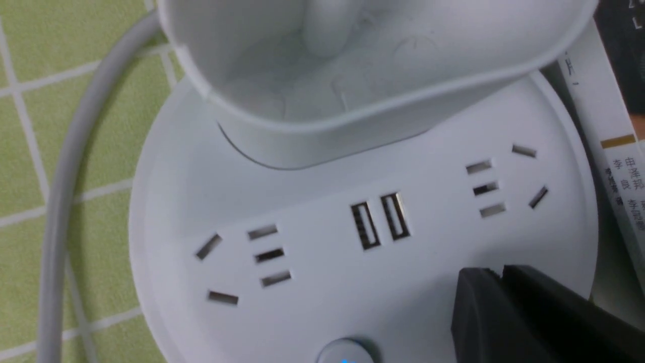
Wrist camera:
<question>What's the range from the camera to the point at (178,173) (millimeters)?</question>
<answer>116</answer>
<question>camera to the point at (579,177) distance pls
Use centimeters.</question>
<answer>13.0</answer>
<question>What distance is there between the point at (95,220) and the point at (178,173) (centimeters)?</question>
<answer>4.2</answer>
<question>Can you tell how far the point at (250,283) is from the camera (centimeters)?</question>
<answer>11.5</answer>
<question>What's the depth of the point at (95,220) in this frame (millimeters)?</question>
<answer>139</answer>
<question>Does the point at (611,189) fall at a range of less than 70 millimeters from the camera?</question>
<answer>No.</answer>
